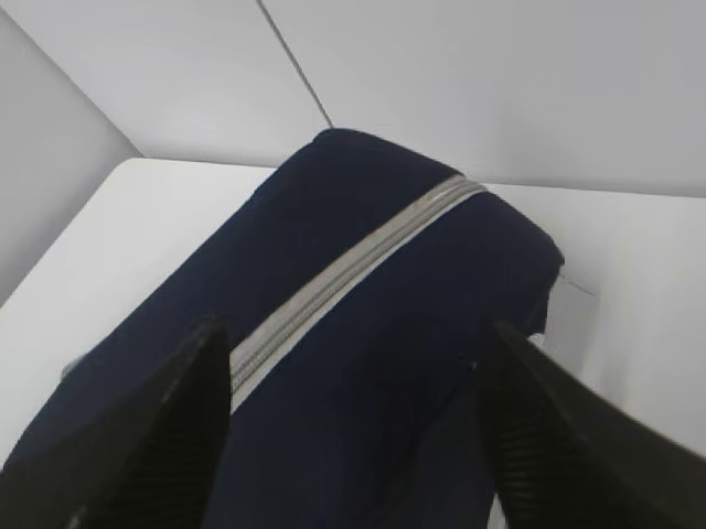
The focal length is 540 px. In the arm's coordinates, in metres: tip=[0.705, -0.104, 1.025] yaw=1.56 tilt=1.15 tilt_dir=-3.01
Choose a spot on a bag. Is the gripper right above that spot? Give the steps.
Bag: at (364, 364)
Going straight down, the gripper lands at: (408, 448)
Gap right in the picture ~ -0.009 m
Gap up in the picture ~ 0.023 m
Picture right, in the arm's axes = (cos(yaw), sin(yaw)) = (cos(1.56), sin(1.56)) = (0.011, 1.000)
Picture up, in the arm's axes = (-sin(yaw), cos(yaw)) = (-1.000, 0.011)
Move = gap right * picture right + gap up * picture up = -0.009 * (0.011, 1.000) + 0.023 * (-1.000, 0.011) = (-0.023, -0.009) m
Target = tip + move = (0.705, -0.104) + (-0.023, -0.009) = (0.682, -0.113) m
Distance to move = sqrt((-0.023)**2 + (-0.009)**2) = 0.025 m
Lined up (within 0.02 m)? 0.025 >= 0.02, so no
